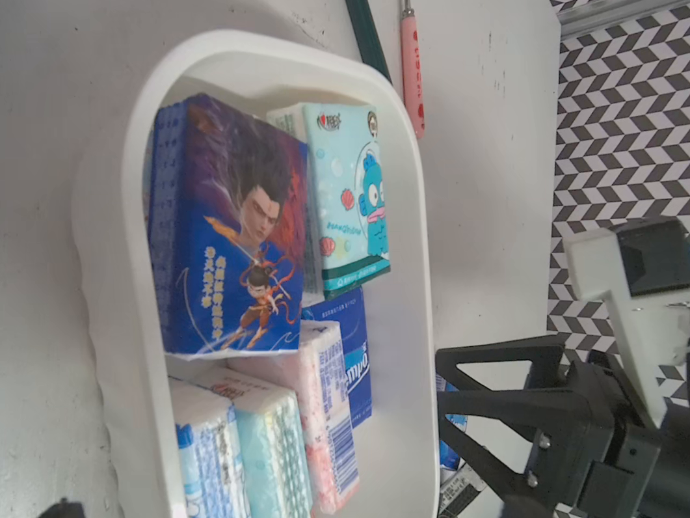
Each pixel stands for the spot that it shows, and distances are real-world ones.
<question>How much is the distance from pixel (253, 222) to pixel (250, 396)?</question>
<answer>about 6.6 cm</answer>
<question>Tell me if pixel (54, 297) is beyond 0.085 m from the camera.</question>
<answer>yes</answer>
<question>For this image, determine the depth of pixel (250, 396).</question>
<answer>about 17.1 cm</answer>
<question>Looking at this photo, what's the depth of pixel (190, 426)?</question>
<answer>about 14.2 cm</answer>
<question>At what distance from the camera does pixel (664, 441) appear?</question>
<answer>about 24.9 cm</answer>
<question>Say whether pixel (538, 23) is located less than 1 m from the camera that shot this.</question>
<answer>yes</answer>
